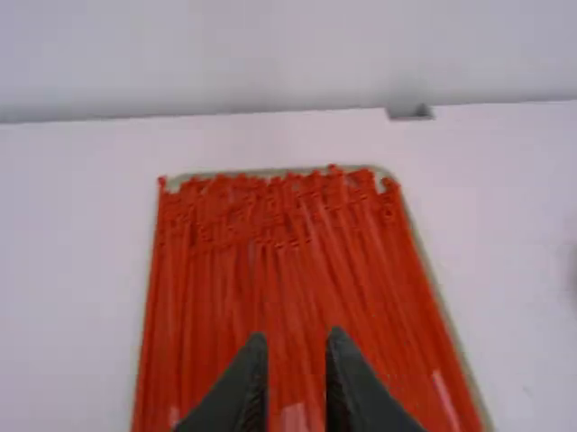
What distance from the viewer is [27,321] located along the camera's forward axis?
0.959 feet

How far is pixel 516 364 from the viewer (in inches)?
11.68

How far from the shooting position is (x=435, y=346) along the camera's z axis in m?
0.29

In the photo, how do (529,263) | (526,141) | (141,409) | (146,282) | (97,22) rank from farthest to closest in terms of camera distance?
(526,141) > (97,22) > (529,263) > (146,282) > (141,409)

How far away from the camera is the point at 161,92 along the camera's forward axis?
0.46 meters

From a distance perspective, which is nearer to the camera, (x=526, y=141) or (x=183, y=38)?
(x=183, y=38)

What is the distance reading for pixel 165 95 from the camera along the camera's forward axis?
0.46m

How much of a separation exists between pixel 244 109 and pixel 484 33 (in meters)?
0.33

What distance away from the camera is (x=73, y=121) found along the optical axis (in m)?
0.45

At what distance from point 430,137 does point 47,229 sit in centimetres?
46.0

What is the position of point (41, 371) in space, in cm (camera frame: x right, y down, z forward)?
(-19.9, 11.8, 27.1)

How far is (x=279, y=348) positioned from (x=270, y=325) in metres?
0.02

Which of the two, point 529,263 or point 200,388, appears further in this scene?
point 529,263

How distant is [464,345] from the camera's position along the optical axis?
304 mm

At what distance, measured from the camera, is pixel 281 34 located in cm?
42.3

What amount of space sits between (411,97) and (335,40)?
15.1 centimetres

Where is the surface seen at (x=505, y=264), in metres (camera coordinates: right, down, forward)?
(0.213, 0.046, 0.355)

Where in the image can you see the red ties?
[279,261]
